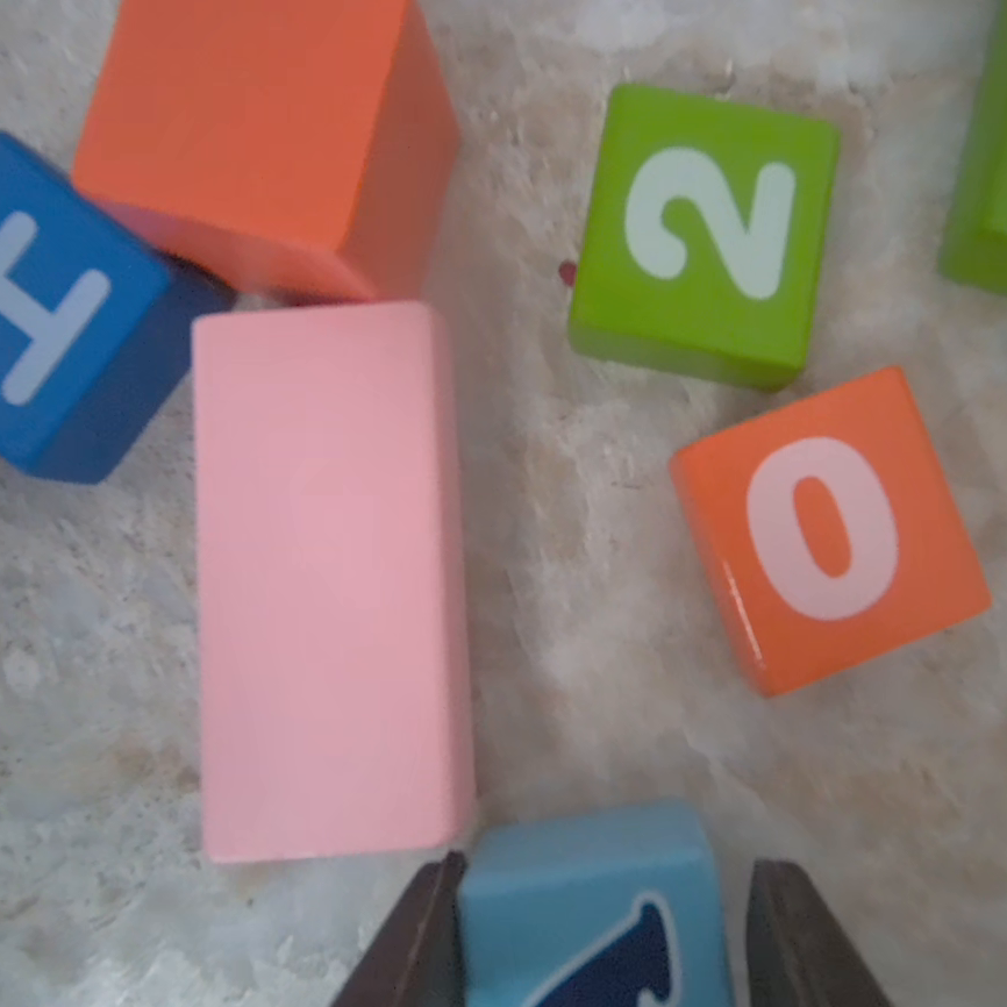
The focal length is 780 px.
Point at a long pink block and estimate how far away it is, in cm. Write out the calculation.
Pixel: (329, 576)
Endpoints: (198, 587), (463, 576)
Span in pixels = √((463 − 198)² + (587 − 576)²) = 265 px
True span ≈ 3.2 cm
Distance = focal length × true span ÷ span in pixels = 780 × 3.2 ÷ 265 = 9.4 cm
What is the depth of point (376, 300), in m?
0.10
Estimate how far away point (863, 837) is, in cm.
10.6
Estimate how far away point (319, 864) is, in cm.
10.6
